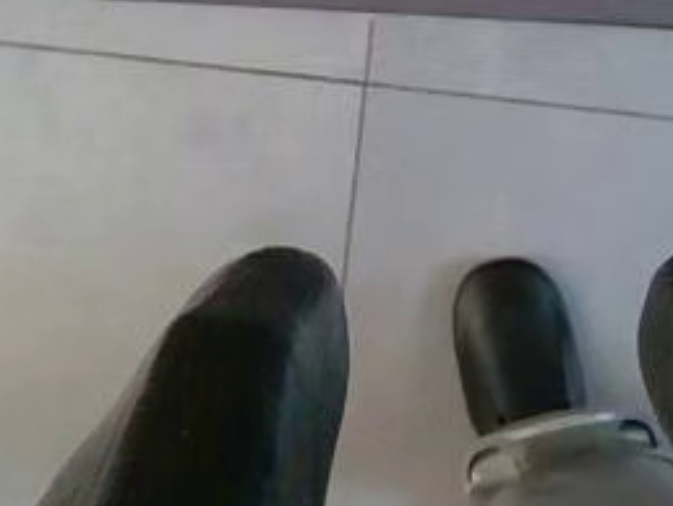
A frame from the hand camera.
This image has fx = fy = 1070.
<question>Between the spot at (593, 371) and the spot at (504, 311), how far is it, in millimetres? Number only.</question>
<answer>75</answer>
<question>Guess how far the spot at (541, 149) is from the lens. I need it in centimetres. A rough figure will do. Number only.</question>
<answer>64</answer>
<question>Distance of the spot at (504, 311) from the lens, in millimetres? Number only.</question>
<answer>625</answer>
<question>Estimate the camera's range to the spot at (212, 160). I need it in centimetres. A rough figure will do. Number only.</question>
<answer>66</answer>
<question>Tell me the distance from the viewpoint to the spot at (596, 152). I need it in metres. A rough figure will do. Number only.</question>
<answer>0.64</answer>
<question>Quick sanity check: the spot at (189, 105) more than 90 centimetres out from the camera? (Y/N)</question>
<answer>N</answer>
